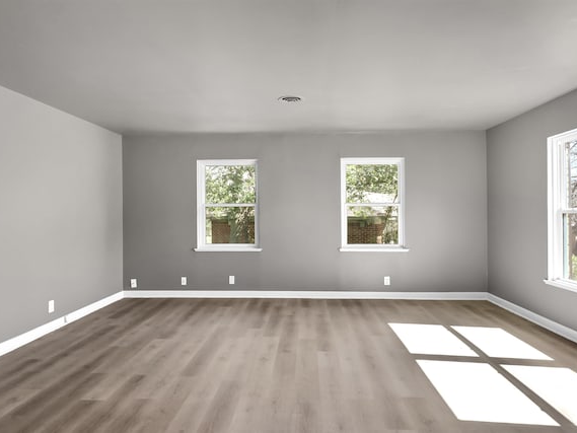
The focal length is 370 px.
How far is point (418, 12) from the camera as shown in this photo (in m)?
2.19

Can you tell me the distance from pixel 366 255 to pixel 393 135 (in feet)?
6.11

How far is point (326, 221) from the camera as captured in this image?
18.6 ft

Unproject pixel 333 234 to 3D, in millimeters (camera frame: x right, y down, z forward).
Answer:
(680, 278, 5657)

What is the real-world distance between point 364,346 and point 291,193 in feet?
8.95

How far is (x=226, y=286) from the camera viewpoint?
5768mm

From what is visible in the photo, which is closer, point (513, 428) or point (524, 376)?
point (513, 428)

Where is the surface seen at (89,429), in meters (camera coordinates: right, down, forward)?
(-1.19, 1.28, 2.26)

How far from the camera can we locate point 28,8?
84.3 inches

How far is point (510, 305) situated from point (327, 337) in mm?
2717

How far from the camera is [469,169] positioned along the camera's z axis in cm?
554

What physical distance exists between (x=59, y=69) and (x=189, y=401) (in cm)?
277

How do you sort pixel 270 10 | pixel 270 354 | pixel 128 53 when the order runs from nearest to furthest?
1. pixel 270 10
2. pixel 128 53
3. pixel 270 354

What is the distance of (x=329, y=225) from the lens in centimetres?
566

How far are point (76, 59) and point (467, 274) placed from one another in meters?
5.48

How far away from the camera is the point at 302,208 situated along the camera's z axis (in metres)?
5.70

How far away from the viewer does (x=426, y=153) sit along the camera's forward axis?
5.59m

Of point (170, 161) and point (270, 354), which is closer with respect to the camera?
point (270, 354)

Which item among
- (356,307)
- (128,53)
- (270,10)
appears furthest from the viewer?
(356,307)

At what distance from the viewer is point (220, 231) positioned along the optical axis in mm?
5884

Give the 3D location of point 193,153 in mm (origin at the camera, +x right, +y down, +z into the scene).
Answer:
(-1470, -971, 5793)

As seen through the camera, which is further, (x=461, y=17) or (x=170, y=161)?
(x=170, y=161)

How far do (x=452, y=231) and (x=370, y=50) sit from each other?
369cm
